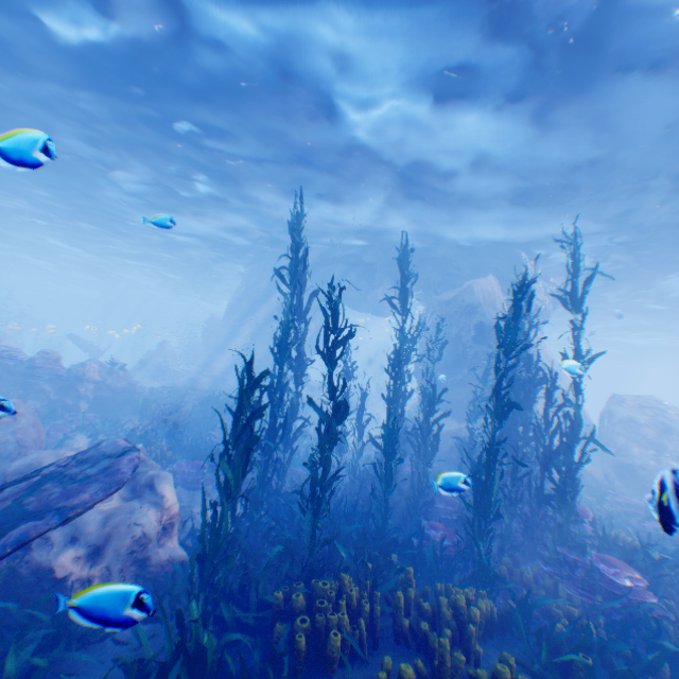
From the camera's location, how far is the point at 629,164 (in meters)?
11.5

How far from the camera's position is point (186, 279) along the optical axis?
39.8m

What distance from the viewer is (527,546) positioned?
7.98 meters

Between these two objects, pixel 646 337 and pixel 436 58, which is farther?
pixel 646 337

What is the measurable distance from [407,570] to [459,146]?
12.6 metres

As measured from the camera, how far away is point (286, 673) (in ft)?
13.2

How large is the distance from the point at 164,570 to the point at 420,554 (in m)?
5.42

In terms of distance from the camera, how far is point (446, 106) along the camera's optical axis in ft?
33.6

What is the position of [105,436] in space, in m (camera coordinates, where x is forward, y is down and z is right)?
(13.98, 4.00, -9.64)

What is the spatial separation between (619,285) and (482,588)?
78.3 ft

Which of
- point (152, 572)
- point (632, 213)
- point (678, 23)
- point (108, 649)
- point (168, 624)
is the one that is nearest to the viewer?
point (168, 624)

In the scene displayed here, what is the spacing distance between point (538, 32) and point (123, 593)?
1200cm

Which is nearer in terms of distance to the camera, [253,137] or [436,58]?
[436,58]

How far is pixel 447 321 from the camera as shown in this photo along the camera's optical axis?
17969 millimetres

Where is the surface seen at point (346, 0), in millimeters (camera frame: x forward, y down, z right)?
(7754, -7742, 158)

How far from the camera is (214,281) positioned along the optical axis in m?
38.7

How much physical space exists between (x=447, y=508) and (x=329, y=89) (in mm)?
12999

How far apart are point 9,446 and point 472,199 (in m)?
17.7

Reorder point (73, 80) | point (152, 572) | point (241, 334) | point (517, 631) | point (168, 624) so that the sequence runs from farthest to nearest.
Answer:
point (241, 334)
point (73, 80)
point (152, 572)
point (517, 631)
point (168, 624)

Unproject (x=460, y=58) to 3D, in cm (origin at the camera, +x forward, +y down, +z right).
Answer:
(871, -720, 312)

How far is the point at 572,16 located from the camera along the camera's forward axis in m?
7.41

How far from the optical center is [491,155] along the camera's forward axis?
12.0 m

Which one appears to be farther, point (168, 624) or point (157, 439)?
point (157, 439)
